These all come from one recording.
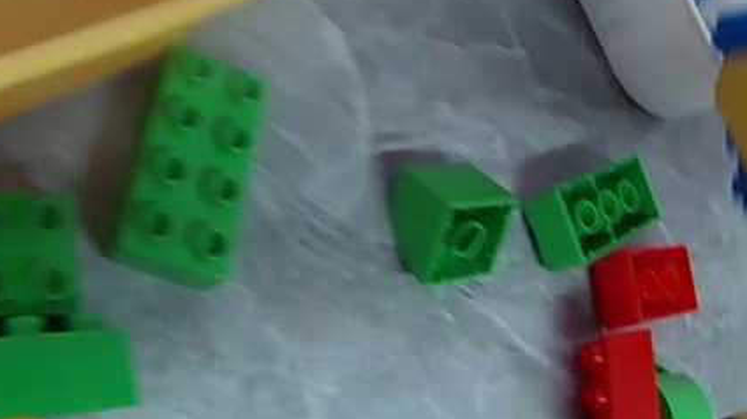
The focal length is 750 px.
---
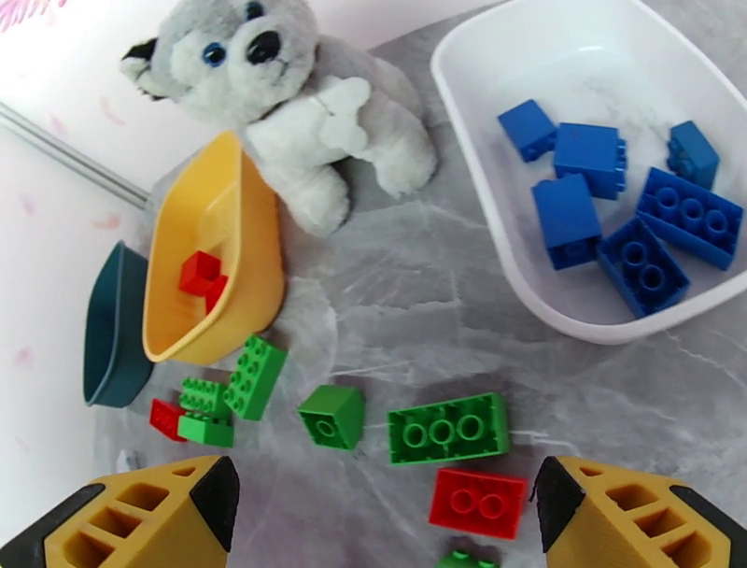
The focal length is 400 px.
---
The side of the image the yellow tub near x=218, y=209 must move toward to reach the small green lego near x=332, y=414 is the right.
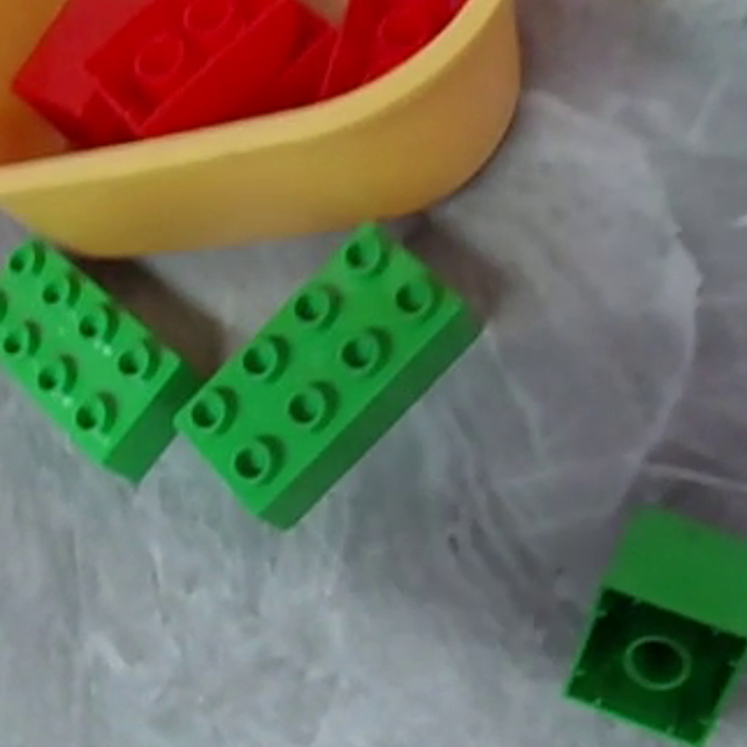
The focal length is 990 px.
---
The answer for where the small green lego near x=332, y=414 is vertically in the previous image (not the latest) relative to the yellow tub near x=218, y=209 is down.
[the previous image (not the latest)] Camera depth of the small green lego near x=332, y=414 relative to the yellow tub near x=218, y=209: closer.
